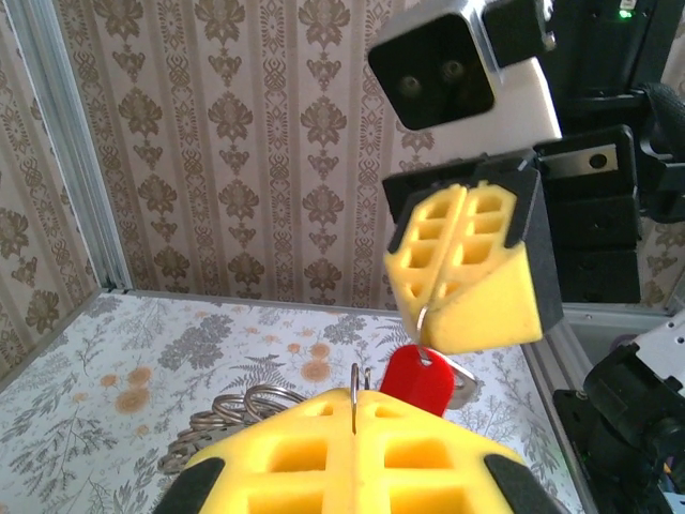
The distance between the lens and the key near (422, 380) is 4.9 inches.
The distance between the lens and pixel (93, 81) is 24.1 inches.
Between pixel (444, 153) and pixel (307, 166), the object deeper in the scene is pixel (307, 166).
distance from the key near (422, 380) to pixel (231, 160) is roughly 23.7 inches
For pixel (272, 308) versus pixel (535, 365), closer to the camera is pixel (535, 365).
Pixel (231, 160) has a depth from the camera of 25.9 inches.
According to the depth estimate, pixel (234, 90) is 23.7 inches from the camera.
